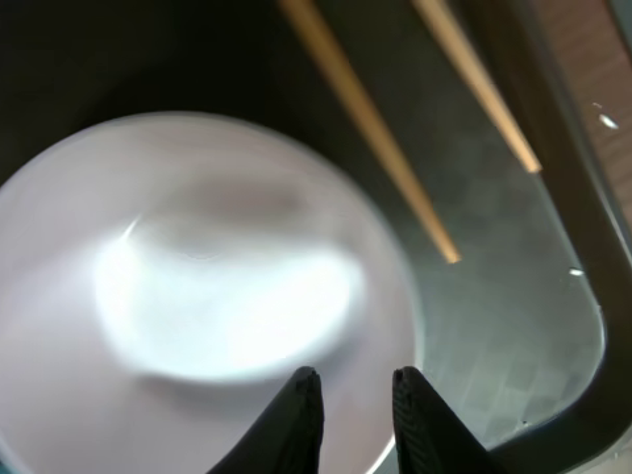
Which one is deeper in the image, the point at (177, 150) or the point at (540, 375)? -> the point at (540, 375)
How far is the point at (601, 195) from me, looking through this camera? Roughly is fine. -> 14 cm
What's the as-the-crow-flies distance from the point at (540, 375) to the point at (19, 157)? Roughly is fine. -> 21 cm
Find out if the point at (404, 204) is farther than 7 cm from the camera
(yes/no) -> yes
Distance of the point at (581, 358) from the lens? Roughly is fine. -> 16 cm
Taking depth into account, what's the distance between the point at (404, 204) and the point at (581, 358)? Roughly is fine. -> 9 cm
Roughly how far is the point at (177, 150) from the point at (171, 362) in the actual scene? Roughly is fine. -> 8 cm
